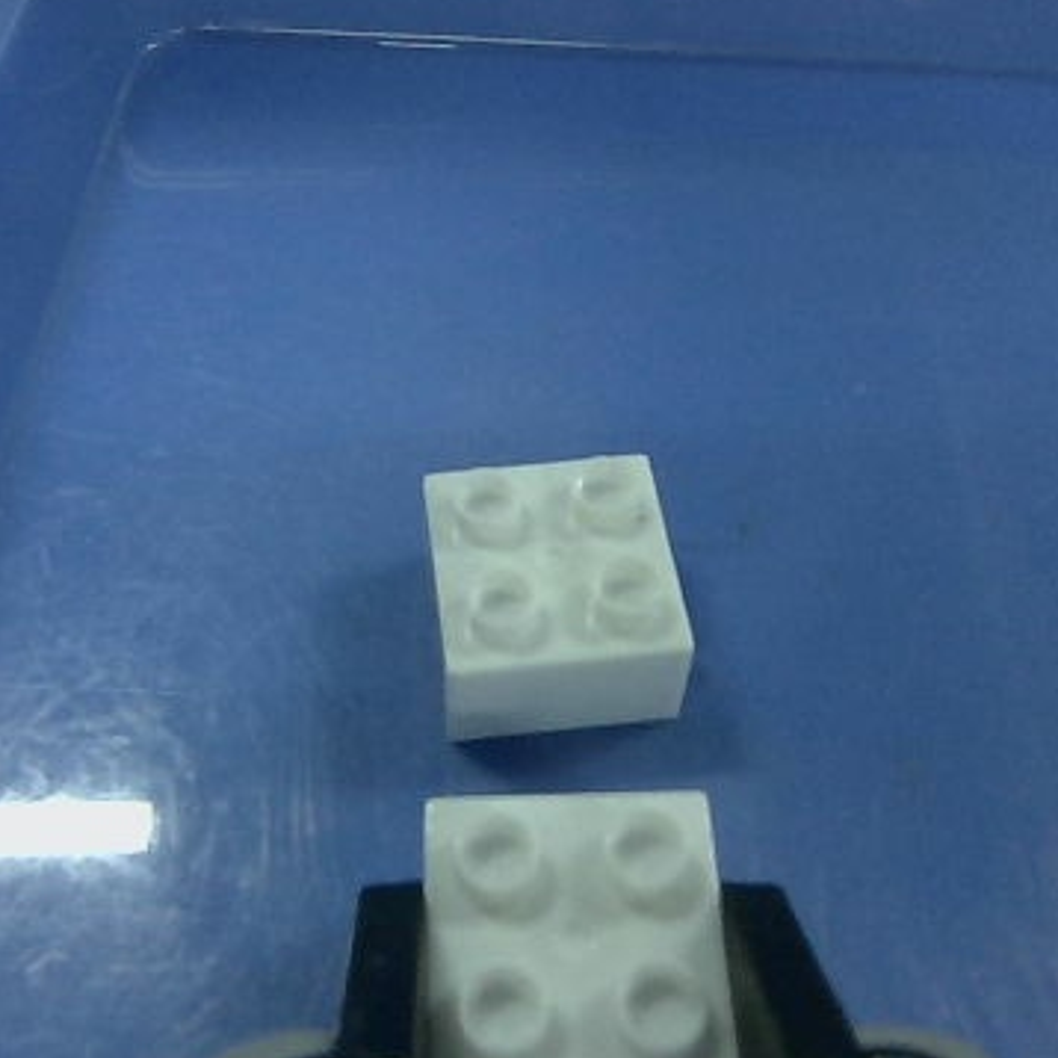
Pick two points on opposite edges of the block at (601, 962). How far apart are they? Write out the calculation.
True size ≈ 3.0 cm
Endpoints: (427, 966), (722, 960)
Size in the image = √((722 − 427)² + (966 − 960)²) = 295 px
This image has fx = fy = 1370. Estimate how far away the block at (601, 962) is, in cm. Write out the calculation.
Depth = focal length × true size / size in the image = 1370 × 3.0 / 295 = 13.9 cm
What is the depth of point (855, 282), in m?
0.24
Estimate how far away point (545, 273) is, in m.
0.24
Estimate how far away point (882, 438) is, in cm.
21.7
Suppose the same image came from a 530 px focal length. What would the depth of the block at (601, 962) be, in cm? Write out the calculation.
Depth = focal length × true size / size in the image = 530 × 3.0 / 295 = 5.4 cm
